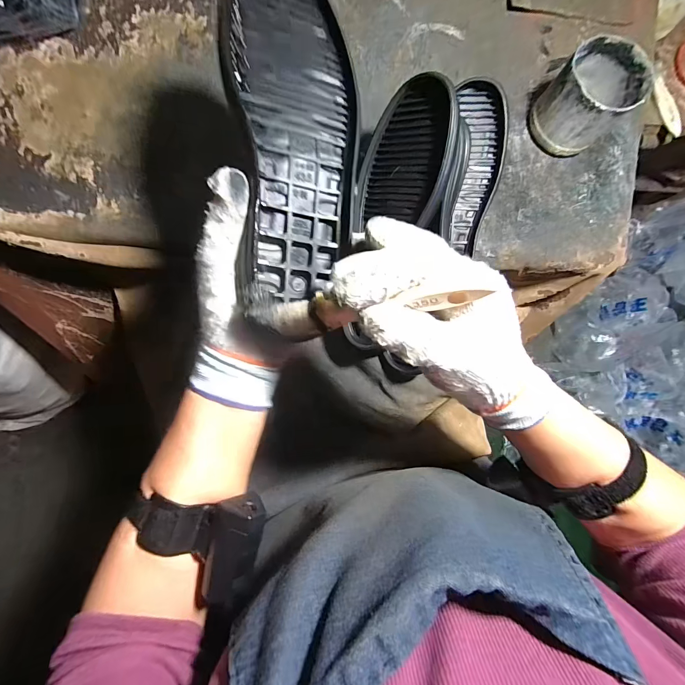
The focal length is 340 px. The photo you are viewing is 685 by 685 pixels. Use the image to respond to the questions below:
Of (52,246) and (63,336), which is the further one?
(63,336)

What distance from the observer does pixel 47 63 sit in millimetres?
430

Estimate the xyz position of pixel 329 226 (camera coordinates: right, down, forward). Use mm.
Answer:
(-10, -94, 278)

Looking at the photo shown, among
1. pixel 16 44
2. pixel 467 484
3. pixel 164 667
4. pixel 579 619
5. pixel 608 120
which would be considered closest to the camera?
pixel 579 619

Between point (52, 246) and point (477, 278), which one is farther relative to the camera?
point (52, 246)

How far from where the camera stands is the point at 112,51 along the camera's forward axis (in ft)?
1.45

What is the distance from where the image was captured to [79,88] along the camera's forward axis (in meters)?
0.43

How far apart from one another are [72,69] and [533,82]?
0.60 m

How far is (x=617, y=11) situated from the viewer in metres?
0.49

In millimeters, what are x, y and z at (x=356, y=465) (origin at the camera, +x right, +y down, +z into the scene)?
(15, 130, 364)

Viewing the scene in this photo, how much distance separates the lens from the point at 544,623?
17.3 cm

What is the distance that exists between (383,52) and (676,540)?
0.61m

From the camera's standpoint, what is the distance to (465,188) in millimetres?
431

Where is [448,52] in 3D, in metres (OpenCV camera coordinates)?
(0.144, -0.395, 0.468)

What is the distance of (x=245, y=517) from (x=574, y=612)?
0.638 feet

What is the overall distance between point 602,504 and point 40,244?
63.2 cm

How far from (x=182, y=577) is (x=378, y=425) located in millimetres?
256

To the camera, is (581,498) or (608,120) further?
(608,120)

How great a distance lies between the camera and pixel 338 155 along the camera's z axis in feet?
0.91

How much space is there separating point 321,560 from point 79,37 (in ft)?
2.15

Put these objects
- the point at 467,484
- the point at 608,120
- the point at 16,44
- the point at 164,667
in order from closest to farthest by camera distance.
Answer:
the point at 164,667, the point at 467,484, the point at 608,120, the point at 16,44

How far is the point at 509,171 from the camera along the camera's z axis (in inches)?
17.88

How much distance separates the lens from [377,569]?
0.20m
